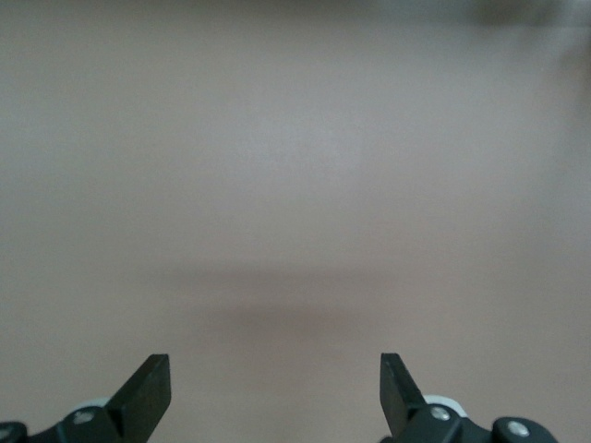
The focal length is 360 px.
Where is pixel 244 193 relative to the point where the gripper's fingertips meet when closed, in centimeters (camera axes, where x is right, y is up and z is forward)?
(-8.0, 11.6, 43.5)

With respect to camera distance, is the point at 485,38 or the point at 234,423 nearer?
the point at 485,38

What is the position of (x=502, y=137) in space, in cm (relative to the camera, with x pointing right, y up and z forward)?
(34.5, 15.0, 60.0)

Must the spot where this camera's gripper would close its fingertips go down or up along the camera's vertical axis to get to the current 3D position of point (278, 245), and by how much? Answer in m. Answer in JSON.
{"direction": "up", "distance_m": 0.028}

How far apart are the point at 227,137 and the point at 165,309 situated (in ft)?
1.022

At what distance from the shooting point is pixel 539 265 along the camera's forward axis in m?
0.622

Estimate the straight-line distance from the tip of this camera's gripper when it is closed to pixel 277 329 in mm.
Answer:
474

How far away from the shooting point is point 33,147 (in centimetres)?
58.4

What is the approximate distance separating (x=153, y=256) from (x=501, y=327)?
621 millimetres

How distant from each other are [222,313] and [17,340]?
0.358m

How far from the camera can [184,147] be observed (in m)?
0.590

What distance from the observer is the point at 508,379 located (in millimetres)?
641

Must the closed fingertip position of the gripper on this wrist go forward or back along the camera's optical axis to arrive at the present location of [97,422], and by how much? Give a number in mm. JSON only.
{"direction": "back", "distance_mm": 62}

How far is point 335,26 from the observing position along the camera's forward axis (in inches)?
22.72

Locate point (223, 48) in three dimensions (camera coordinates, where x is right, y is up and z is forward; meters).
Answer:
(-0.121, 0.287, 0.577)

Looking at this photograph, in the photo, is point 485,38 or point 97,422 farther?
point 485,38

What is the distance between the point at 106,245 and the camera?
0.602m

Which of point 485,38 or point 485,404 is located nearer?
point 485,38

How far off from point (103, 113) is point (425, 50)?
21.16 inches

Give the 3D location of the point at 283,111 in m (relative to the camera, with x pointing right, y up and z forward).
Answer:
(-0.025, 0.188, 0.588)

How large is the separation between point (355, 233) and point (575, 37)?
484mm

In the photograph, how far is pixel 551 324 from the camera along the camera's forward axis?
633mm

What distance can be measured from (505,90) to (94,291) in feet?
2.537

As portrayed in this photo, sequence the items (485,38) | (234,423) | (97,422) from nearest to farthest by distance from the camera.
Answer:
(97,422) → (485,38) → (234,423)

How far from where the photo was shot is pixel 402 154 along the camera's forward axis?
1.965 feet

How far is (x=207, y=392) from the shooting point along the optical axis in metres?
0.630

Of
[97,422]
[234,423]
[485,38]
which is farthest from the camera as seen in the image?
[234,423]
